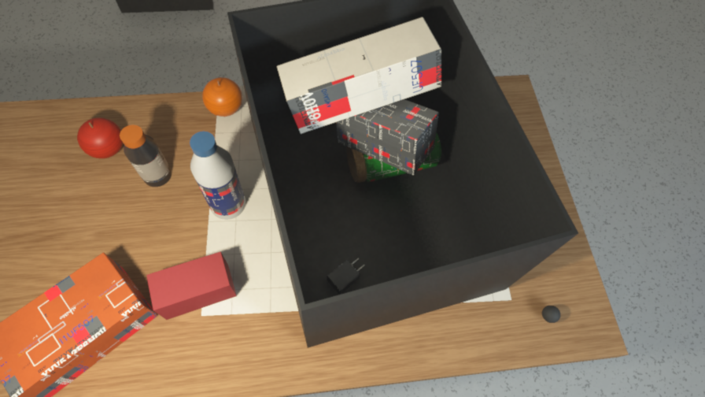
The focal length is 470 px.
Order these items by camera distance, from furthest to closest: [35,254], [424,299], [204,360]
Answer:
[35,254], [204,360], [424,299]

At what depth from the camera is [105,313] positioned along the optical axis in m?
0.577

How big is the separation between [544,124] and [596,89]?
1.335 metres

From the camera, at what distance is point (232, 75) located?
73.26 inches

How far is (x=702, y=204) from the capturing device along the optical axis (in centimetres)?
172.2

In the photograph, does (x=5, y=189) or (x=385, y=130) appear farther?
(x=5, y=189)

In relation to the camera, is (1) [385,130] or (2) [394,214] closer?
(1) [385,130]

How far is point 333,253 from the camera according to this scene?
2.284ft

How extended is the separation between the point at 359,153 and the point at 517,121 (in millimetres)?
237

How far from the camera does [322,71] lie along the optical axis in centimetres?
59.8

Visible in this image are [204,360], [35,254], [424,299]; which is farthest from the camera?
[35,254]

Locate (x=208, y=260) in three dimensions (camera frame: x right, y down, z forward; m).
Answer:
(-0.193, 0.082, 0.624)

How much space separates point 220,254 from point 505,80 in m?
0.597

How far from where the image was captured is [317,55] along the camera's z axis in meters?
0.613

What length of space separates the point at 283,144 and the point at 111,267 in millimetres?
317

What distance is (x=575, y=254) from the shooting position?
0.722 m

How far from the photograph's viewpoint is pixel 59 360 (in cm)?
55.0

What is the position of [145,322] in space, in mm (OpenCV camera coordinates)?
(-279, 167, 630)

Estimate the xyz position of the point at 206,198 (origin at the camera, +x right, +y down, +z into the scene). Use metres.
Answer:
(-0.207, 0.001, 0.663)

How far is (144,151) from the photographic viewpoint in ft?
2.150

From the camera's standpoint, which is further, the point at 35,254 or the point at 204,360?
the point at 35,254

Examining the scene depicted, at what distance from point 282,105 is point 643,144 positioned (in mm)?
1626

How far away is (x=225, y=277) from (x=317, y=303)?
8.55 inches
